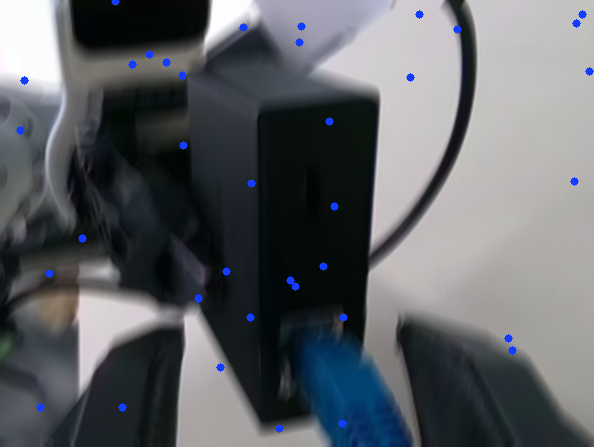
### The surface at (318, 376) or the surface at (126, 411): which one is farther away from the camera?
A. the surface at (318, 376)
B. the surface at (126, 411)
A

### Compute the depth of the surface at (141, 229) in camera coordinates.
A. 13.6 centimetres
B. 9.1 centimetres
A

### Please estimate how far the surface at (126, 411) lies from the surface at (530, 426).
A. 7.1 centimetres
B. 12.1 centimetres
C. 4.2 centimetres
C

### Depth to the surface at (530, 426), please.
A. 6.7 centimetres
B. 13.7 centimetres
A

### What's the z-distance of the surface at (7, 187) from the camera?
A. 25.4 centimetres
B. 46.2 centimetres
A

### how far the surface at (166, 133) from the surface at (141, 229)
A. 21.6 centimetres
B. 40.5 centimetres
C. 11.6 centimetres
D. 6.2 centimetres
D

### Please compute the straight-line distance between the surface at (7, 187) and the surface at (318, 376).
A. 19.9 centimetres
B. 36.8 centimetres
A

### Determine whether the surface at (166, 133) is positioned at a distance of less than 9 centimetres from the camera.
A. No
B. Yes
A

